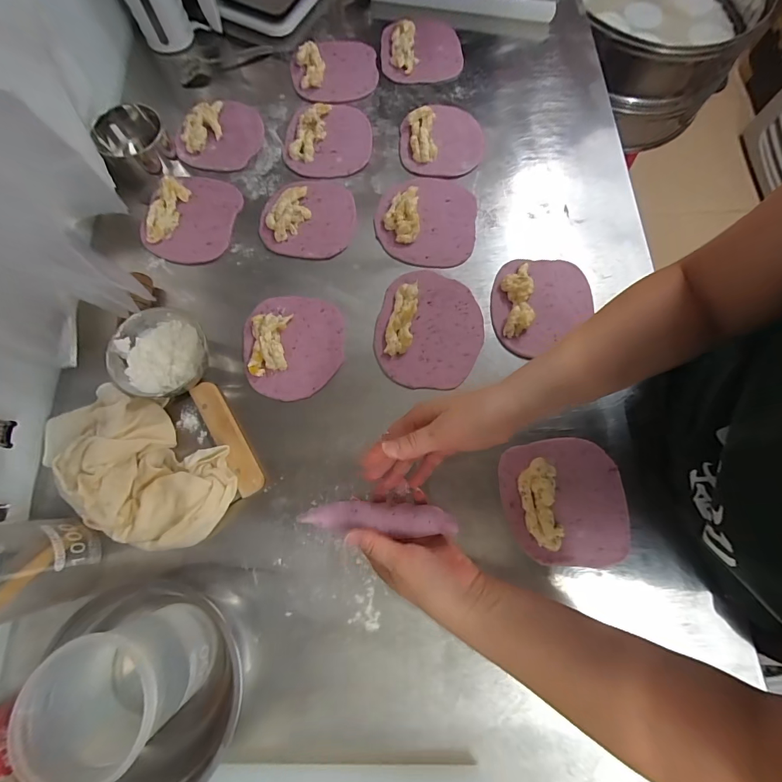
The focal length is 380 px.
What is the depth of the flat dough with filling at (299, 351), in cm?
48.4
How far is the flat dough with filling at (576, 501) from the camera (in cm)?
43.6
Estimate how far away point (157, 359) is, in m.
0.433
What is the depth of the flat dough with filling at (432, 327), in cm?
49.4
